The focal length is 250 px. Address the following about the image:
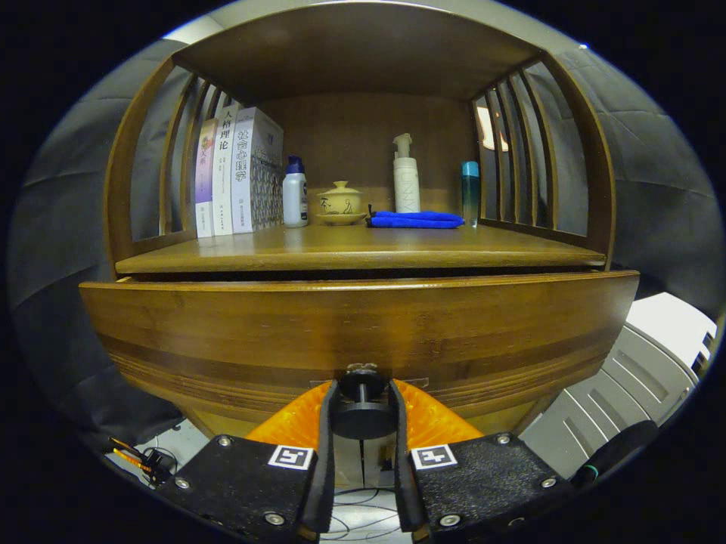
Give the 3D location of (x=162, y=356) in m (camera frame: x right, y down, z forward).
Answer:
(-0.149, 0.070, 0.128)

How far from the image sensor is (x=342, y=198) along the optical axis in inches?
14.59

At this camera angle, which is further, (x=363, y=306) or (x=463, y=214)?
(x=463, y=214)

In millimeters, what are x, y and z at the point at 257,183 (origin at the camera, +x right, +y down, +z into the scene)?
(-169, -164, 351)

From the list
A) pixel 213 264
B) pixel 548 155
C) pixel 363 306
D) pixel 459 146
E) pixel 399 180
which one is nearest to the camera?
pixel 363 306

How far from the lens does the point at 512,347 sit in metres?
0.129

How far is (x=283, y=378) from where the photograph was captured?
0.131 metres

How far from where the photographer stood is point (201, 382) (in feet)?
0.430

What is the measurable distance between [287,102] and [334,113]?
120mm

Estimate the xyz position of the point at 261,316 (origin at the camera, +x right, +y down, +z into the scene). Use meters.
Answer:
(-0.054, 0.027, 0.122)

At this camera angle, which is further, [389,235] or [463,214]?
[463,214]

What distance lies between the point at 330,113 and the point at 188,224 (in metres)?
0.384

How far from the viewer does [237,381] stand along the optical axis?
0.131m

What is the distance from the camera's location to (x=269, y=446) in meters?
0.058

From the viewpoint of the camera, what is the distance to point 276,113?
1.380 ft

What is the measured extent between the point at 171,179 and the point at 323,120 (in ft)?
1.124

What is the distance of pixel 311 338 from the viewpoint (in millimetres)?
125

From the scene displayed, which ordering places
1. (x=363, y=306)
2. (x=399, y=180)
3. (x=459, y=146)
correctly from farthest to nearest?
(x=459, y=146), (x=399, y=180), (x=363, y=306)

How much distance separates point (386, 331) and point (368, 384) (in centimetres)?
3.6

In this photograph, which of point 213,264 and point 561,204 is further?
point 561,204

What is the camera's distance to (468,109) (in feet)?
1.360

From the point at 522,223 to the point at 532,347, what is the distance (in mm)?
299

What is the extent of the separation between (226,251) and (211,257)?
0.070ft
